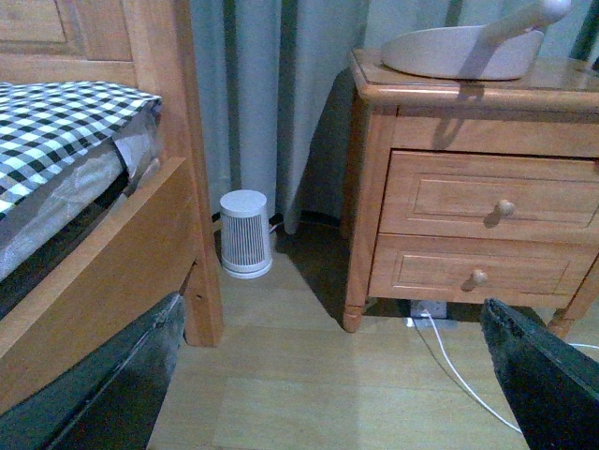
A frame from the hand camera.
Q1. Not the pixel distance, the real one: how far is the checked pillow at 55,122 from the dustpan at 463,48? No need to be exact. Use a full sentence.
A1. Between the checked pillow at 55,122 and the dustpan at 463,48, the distance is 49 cm.

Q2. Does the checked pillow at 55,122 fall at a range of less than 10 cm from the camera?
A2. nope

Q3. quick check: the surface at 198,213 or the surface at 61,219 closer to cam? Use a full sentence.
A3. Measured from the camera, the closer of the surface at 198,213 and the surface at 61,219 is the surface at 61,219.

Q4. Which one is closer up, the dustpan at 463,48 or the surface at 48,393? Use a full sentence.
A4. Between the dustpan at 463,48 and the surface at 48,393, the one more in the foreground is the surface at 48,393.

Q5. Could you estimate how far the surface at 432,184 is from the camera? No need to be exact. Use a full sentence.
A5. Relative to the camera, the surface at 432,184 sits at a depth of 56 cm.

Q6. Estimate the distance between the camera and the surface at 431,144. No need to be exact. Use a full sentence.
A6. In camera coordinates, the surface at 431,144 has a depth of 53 cm.

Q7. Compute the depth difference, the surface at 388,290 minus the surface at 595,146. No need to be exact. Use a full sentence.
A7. Behind the surface at 595,146, at a greater camera distance, sits the surface at 388,290, by 16 cm.

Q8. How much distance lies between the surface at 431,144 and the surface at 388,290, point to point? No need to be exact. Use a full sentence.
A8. A straight line from the surface at 431,144 to the surface at 388,290 would be 28 cm long.

